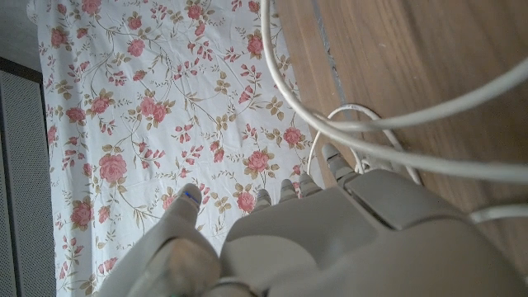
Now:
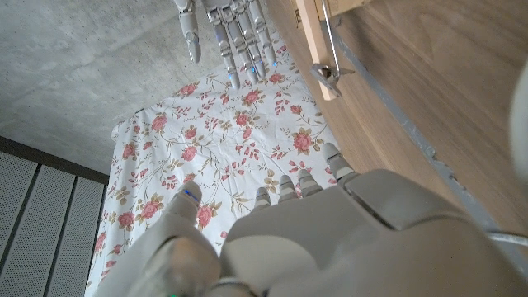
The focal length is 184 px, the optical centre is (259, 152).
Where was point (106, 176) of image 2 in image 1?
[39, 73]
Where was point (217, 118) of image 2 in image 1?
[165, 6]
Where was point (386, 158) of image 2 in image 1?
[310, 59]
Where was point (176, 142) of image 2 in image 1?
[118, 32]
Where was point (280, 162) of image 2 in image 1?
[233, 65]
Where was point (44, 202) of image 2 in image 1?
out of view
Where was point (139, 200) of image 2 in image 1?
[86, 95]
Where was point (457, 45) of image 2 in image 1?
out of view
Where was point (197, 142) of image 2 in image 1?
[144, 34]
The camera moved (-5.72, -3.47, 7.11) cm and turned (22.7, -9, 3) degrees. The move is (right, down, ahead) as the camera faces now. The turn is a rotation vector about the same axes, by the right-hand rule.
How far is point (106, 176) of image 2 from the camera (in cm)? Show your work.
Same point in image 1: (39, 73)
Lens distortion: small, but non-square pixels can throw off triangulation
Depth by eye ≈ 146.4 cm
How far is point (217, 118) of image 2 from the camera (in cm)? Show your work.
Same point in image 1: (165, 6)
Lens distortion: small, but non-square pixels can throw off triangulation
Depth by eye ≈ 73.6 cm
